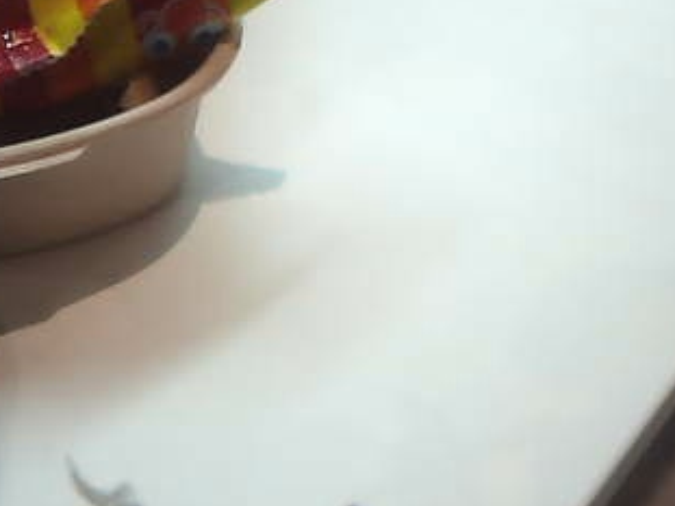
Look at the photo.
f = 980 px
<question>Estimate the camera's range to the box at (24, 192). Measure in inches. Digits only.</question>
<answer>8</answer>
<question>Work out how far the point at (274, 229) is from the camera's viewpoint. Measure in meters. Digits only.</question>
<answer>0.25</answer>
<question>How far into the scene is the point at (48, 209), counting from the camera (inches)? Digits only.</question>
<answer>9</answer>
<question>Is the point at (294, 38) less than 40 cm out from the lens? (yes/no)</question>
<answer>Yes</answer>
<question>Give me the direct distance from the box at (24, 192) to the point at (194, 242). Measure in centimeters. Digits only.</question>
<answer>5</answer>
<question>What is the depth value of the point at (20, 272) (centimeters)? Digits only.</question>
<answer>24</answer>
